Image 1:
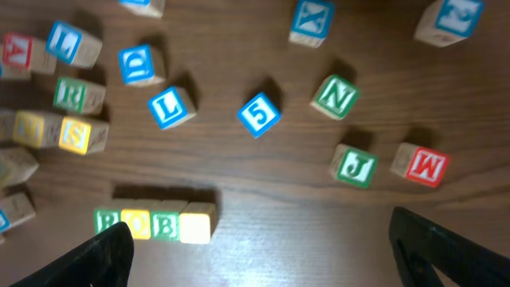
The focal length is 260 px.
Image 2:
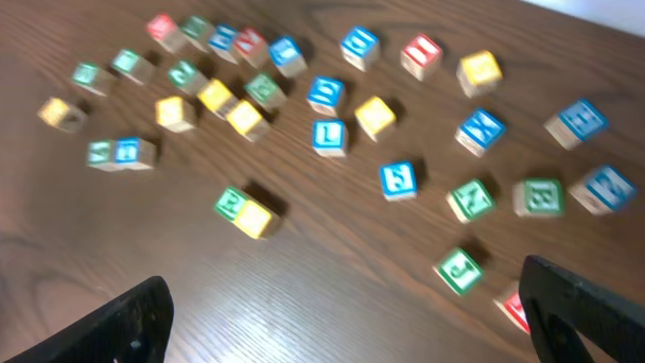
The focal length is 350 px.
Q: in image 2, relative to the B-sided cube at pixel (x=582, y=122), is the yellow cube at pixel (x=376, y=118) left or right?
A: left
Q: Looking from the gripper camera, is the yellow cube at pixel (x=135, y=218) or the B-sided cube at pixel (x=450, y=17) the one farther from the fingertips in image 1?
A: B-sided cube
